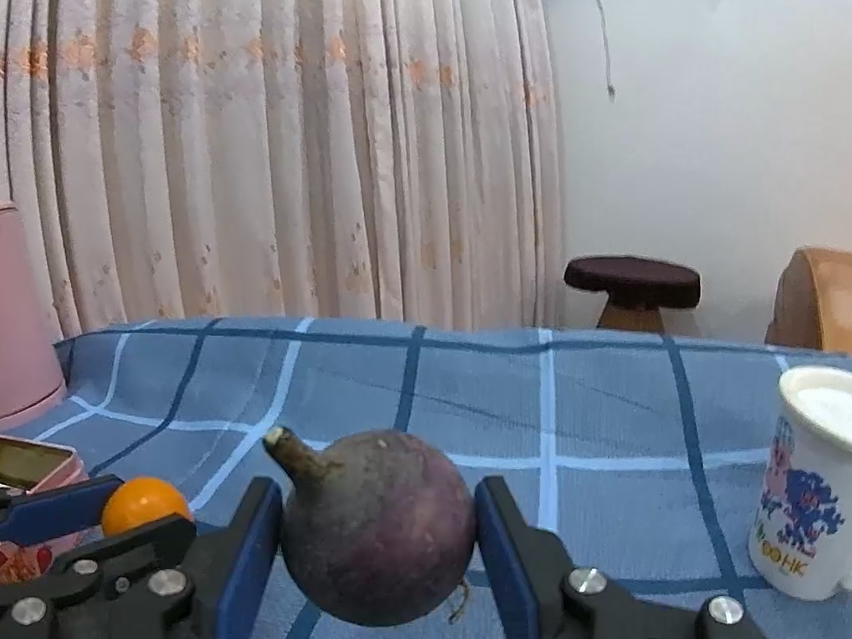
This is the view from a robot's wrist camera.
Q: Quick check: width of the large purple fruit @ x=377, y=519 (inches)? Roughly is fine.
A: roughly 2 in
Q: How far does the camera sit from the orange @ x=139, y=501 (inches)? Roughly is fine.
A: roughly 6 in
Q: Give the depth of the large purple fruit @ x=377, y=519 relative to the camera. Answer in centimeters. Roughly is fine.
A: roughly 10 cm
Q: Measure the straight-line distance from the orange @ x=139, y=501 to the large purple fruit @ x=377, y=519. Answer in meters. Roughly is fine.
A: roughly 0.10 m
